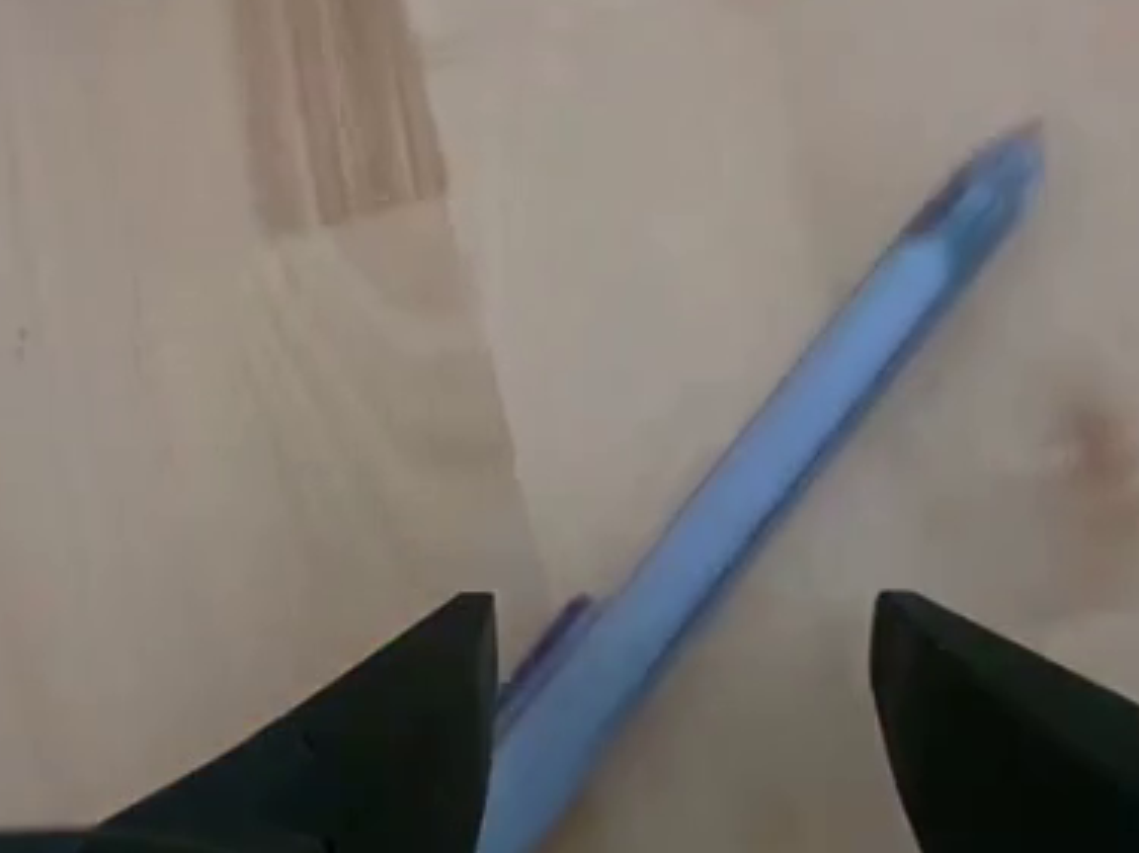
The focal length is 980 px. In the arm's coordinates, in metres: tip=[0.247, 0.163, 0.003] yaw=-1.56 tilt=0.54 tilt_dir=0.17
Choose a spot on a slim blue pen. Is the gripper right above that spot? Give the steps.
Slim blue pen: pixel (751, 487)
Going straight down, the gripper lands at: (682, 627)
Offset right in the image ~ 0.008 m
Offset up in the image ~ 0.017 m
Image right, in the arm's axes = (cos(yaw), sin(yaw)) = (cos(-1.56), sin(-1.56)) = (0.011, -1.000)
Image up, in the arm's axes = (-sin(yaw), cos(yaw)) = (1.000, 0.011)
Move = offset right * image right + offset up * image up = 0.008 * (0.011, -1.000) + 0.017 * (1.000, 0.011) = (0.017, -0.008) m
New position = tip + move = (0.247, 0.163) + (0.017, -0.008) = (0.264, 0.155) m
Distance to move = sqrt(0.017**2 + (-0.008)**2) = 0.019 m
Lined up (within 0.02 m)? 0.019 < 0.02, so yes
